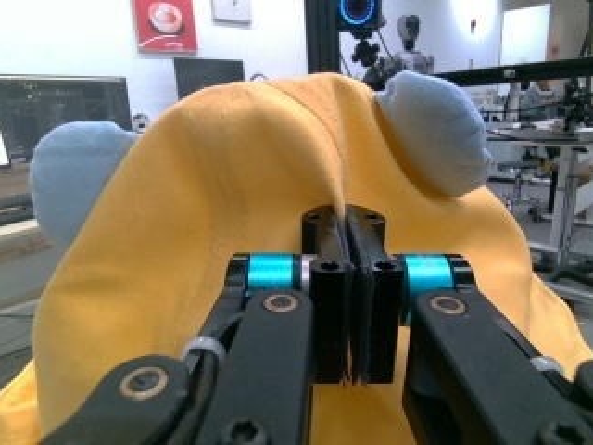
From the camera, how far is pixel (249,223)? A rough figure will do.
about 13 centimetres
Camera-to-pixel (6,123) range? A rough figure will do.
about 151 centimetres
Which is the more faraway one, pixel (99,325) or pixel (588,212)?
pixel (588,212)
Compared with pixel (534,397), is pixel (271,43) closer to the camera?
no
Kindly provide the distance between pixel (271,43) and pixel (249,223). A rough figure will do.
about 393 centimetres
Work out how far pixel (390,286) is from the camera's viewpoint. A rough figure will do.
about 8 centimetres
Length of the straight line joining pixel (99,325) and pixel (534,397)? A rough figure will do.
about 11 centimetres
